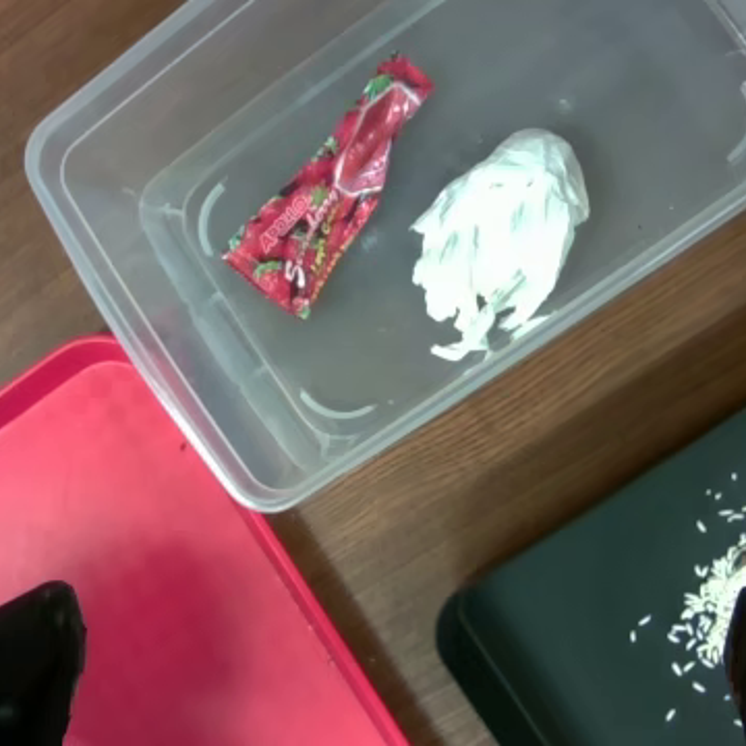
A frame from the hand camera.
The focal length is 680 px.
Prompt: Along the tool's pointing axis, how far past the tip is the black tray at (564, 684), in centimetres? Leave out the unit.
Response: 17.2

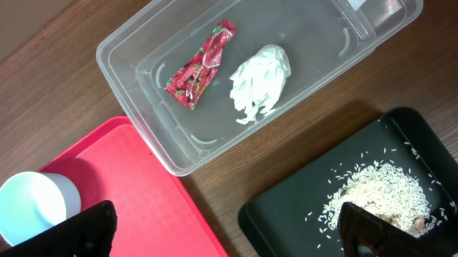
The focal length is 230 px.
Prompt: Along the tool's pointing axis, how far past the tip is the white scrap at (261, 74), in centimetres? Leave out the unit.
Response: 24.6

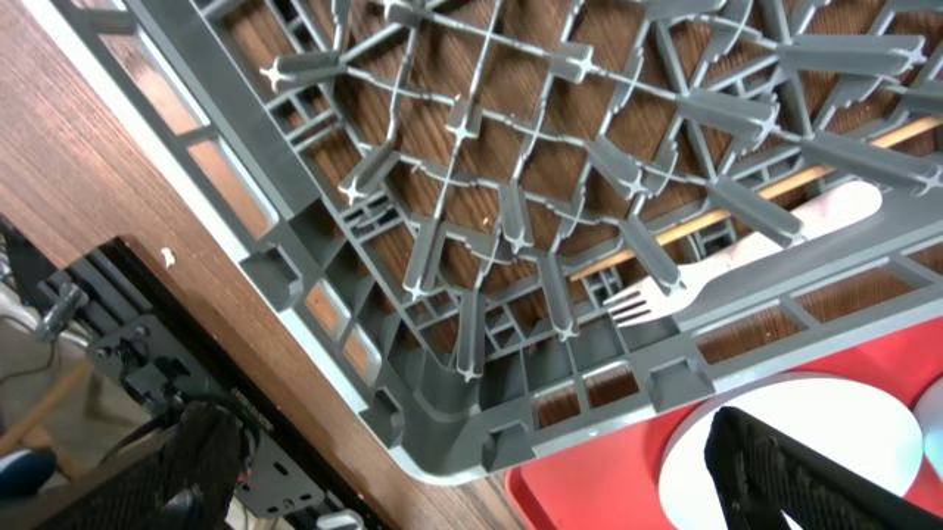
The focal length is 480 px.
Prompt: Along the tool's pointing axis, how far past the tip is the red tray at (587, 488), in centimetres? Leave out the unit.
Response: 20.4

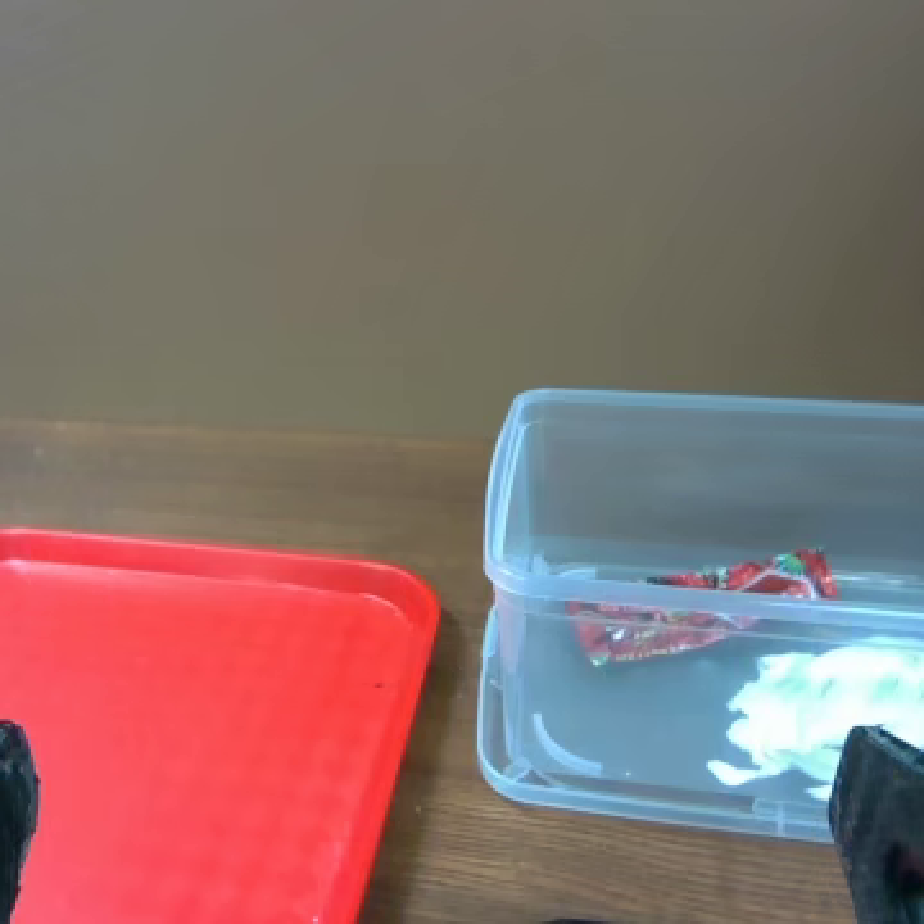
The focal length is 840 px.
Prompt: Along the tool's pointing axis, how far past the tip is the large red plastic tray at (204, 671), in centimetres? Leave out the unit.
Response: 24.5

